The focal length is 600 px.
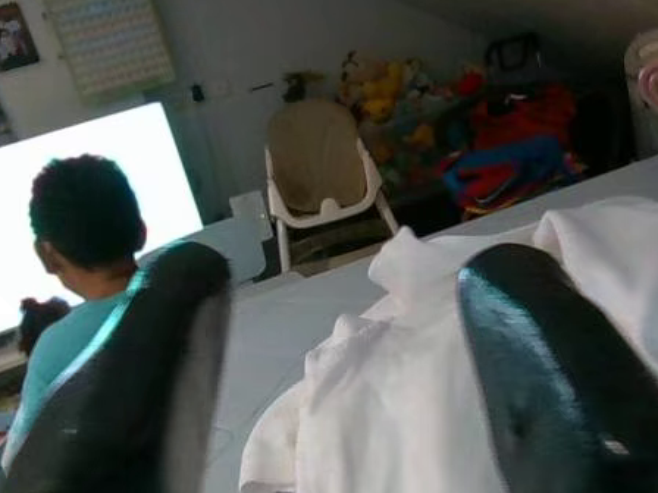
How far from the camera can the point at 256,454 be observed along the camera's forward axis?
1.014 feet

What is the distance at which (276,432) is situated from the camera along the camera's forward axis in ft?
1.007

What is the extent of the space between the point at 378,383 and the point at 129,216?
2.507 ft

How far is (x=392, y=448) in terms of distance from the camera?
213 mm

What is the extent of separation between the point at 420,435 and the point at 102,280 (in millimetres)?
795

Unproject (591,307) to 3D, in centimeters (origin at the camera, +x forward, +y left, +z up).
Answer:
(7.7, -3.3, -0.8)

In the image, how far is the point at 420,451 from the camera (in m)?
0.205

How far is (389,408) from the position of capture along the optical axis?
8.97 inches

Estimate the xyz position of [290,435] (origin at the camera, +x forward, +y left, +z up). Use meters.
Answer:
(0.303, 0.020, -0.096)

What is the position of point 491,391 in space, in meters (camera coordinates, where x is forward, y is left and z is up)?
(0.087, -0.023, -0.021)

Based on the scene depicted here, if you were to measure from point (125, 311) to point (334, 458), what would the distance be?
0.158 m

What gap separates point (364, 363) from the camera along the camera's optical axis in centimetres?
25.5

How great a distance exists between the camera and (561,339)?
0.073m

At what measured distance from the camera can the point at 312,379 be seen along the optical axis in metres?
0.264

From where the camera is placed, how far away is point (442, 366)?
0.753ft
